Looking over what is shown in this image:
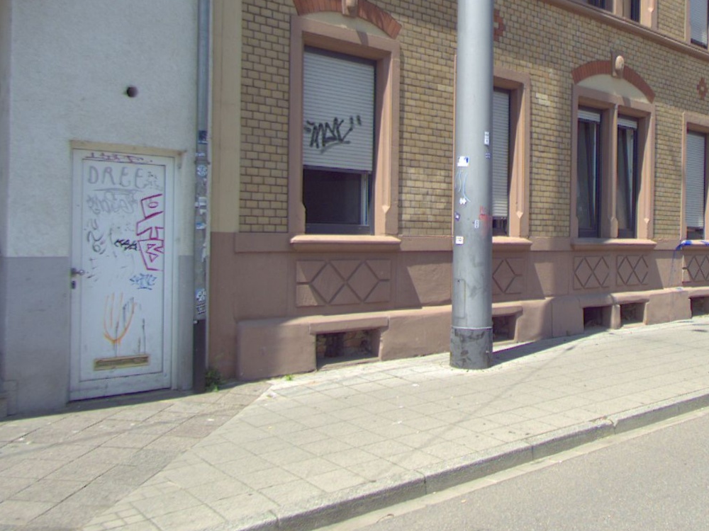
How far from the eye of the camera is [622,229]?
35.1ft

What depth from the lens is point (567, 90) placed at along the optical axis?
9504 millimetres

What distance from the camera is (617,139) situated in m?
11.0

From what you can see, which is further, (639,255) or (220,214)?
(639,255)

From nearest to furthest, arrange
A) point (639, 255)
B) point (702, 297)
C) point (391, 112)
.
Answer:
point (391, 112)
point (639, 255)
point (702, 297)

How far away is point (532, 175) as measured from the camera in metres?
9.14

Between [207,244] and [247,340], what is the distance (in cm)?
95

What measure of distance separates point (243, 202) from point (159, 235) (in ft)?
2.64

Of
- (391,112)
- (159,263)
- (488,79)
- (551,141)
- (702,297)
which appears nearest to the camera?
(159,263)

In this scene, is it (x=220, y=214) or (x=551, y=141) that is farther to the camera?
(x=551, y=141)

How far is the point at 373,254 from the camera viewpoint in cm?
778

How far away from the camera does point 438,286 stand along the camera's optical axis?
327 inches

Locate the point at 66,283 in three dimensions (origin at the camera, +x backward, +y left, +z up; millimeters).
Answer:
(-6071, 2292, -133)

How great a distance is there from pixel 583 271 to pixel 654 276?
190 centimetres

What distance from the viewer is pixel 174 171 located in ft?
21.9

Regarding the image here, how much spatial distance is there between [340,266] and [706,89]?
26.7 feet

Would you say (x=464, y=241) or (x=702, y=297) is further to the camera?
(x=702, y=297)

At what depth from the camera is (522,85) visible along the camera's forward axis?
901 cm

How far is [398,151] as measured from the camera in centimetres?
787

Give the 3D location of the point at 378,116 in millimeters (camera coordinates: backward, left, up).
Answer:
(-7916, -276, 1618)

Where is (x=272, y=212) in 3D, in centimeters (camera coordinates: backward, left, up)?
(-706, 78, 51)

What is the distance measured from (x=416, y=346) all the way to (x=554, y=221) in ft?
9.49

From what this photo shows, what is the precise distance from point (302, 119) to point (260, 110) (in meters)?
0.45
